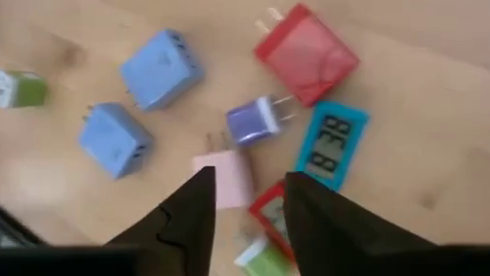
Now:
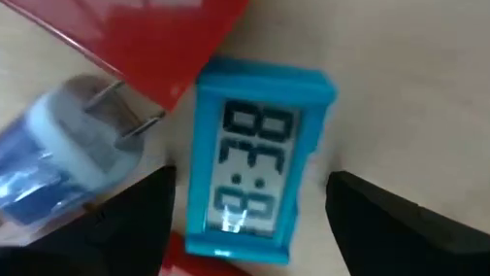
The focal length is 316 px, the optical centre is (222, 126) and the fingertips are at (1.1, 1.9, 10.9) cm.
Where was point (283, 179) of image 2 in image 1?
[343, 153]
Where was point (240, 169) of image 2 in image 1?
[325, 143]
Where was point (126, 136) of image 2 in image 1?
[282, 121]
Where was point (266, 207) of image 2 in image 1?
[333, 165]
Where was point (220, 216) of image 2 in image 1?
[311, 164]
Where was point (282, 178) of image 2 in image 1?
[342, 152]
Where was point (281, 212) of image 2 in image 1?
[339, 169]
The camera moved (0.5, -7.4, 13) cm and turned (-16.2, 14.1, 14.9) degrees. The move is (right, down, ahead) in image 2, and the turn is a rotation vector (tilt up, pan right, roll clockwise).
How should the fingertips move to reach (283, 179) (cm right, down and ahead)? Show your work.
Same point in image 1: (343, 153)
Lens distortion: small
Without the rotation = (343, 153) rotated by (16.2, -14.1, -14.9) degrees = (254, 43)
Parallax in y = 43 - 179 = -136 px
Pixels from centre = 43 - 126 = -83 px
Depth = (focal length * move down - pixels from centre * move ahead) / parallax = (316 * (-7.4) - (-83) * 13) / (-136) = (-2338.4 - (-1079)) / (-136) = -1259.4 / (-136) = 9.3 cm
Right of the camera = (x - centre x) * depth / focal length = (283 - 222) * 9.3 / 316 = 1.8 cm
Down from the camera = (y - centre y) * depth / focal length = (179 - 126) * 9.3 / 316 = 1.6 cm
Offset = (right, down, depth) - fingertips = (1.8, 1.6, 9.3) - (1.1, 1.9, 10.9) = (0.7, -0.3, -1.6) cm
Between the fingers? yes
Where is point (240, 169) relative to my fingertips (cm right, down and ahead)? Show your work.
Same point in image 1: (325, 143)
Lens distortion: small
Without the rotation = (325, 143) rotated by (16.2, -14.1, -14.9) degrees = (236, 37)
Parallax in y = 37 - 169 = -132 px
Pixels from centre = 37 - 126 = -89 px
Depth = (focal length * move down - pixels from centre * move ahead) / parallax = (316 * (-7.4) - (-89) * 13) / (-132) = (-2338.4 - (-1157)) / (-132) = -1181.4 / (-132) = 9.0 cm
Right of the camera = (x - centre x) * depth / focal length = (240 - 222) * 9.0 / 316 = 0.5 cm
Down from the camera = (y - centre y) * depth / focal length = (169 - 126) * 9.0 / 316 = 1.2 cm
Offset = (right, down, depth) - fingertips = (0.5, 1.2, 9.0) - (1.1, 1.9, 10.9) = (-0.6, -0.7, -1.9) cm
Between the fingers? maybe
